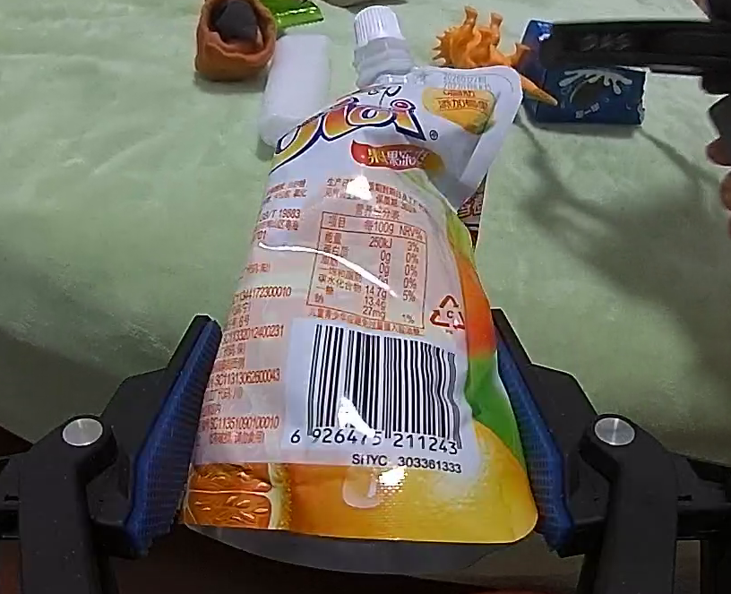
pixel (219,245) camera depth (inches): 9
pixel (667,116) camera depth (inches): 14
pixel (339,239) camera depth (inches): 4
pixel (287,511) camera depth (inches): 3
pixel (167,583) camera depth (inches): 23
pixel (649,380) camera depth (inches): 9
